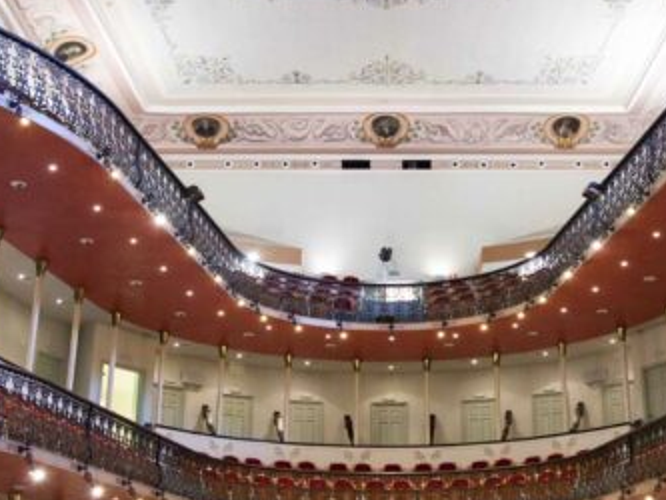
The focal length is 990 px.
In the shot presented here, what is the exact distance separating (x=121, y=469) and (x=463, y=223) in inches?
550

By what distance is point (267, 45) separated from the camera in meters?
27.1

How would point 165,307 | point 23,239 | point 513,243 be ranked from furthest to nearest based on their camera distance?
point 513,243 > point 165,307 > point 23,239

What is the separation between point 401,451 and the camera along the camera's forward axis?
2615 centimetres

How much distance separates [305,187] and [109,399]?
32.4ft

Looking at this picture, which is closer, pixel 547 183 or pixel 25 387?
pixel 25 387

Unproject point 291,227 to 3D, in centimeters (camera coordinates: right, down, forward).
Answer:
(-119, -66, 2880)

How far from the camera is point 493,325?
24.5m

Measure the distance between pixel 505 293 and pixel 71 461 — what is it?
467 inches

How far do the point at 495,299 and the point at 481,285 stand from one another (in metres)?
1.05

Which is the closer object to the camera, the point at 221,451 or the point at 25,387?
the point at 25,387

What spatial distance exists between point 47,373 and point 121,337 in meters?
2.37

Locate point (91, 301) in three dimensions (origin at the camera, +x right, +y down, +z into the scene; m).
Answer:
(-5.43, 1.15, 22.81)

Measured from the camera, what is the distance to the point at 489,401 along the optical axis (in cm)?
2786

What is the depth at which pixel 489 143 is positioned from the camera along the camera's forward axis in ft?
95.3

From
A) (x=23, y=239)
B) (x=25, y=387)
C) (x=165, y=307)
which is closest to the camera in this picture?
(x=25, y=387)

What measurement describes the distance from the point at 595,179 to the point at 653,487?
41.1ft

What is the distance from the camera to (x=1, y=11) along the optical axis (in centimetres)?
2249

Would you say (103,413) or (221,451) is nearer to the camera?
(103,413)

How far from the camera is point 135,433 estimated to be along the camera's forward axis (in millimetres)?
18810

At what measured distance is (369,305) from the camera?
85.1ft

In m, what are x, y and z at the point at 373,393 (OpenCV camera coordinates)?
(1.16, 4.11, 28.54)

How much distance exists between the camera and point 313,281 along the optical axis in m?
25.5
